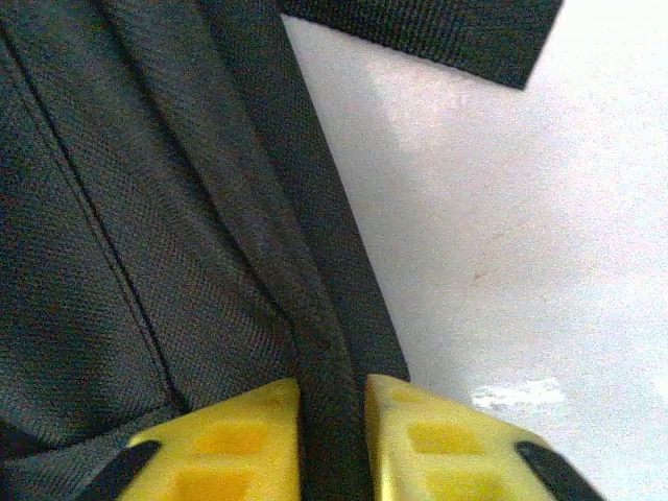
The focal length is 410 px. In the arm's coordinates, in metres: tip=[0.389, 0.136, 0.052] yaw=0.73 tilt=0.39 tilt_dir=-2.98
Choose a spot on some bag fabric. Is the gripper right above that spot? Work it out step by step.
Bag fabric: pixel (186, 268)
Spot straight below the gripper: (337, 397)
Error right in the picture ≈ -0.037 m
Error up in the picture ≈ 0.028 m
Picture right, in the arm's axes = (cos(yaw), sin(yaw)) = (cos(0.73), sin(0.73)) = (0.745, 0.667)
Picture up, in the arm's axes = (-sin(yaw), cos(yaw)) = (-0.667, 0.745)
Move = error right × picture right + error up × picture up = -0.037 × (0.745, 0.667) + 0.028 × (-0.667, 0.745) = (-0.046, -0.004) m
Goal = tip + move = (0.389, 0.136) + (-0.046, -0.004) = (0.343, 0.132) m
Length of the move = √((-0.046)² + (-0.004)²) = 0.046 m
Lined up (within 0.02 m)? 0.046 ≥ 0.02, so no
